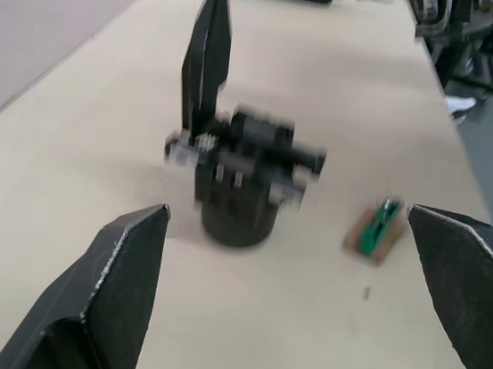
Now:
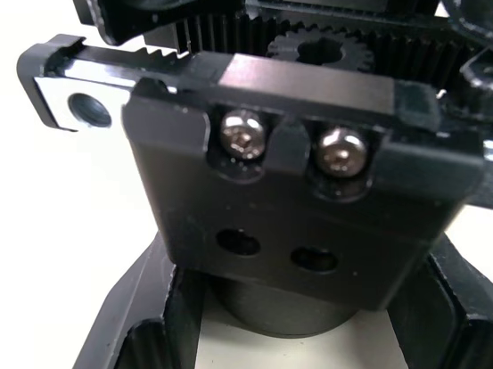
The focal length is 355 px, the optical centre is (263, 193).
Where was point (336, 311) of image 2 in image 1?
[261, 238]
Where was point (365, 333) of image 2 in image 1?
[273, 251]
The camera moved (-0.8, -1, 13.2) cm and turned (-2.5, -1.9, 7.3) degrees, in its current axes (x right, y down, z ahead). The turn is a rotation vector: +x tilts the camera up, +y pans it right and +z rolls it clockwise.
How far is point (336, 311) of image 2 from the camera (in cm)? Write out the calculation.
Match in image 1: (261, 238)
Lens distortion: small
Corrected for the turn = (261, 238) rotated by (2.5, 1.9, -7.3) degrees = (277, 222)
Disparity in y = 222 - 311 = -89 px
Pixels from centre = 222 - 193 = 29 px
Depth = (focal length * move down - pixels from centre * move ahead) / disparity = (355 * (-1) - 29 * 13.2) / (-89) = (-355 - 382.8) / (-89) = -737.8 / (-89) = 8.3 cm
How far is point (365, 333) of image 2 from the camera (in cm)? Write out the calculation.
Match in image 1: (273, 251)
Lens distortion: small
Corrected for the turn = (273, 251) rotated by (2.5, 1.9, -7.3) degrees = (291, 233)
Disparity in y = 233 - 333 = -100 px
Pixels from centre = 233 - 193 = 40 px
Depth = (focal length * move down - pixels from centre * move ahead) / disparity = (355 * (-1) - 40 * 13.2) / (-100) = (-355 - 528) / (-100) = -883 / (-100) = 8.8 cm
